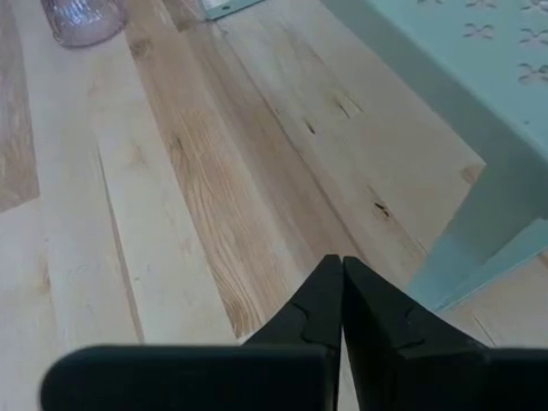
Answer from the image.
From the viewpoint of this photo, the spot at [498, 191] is 7.5 centimeters away.
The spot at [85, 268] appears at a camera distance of 22.4 centimeters.
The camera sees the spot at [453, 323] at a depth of 17.2 centimeters.
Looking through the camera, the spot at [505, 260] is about 18.0 centimeters away.
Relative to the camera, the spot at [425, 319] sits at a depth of 6.6 centimeters.
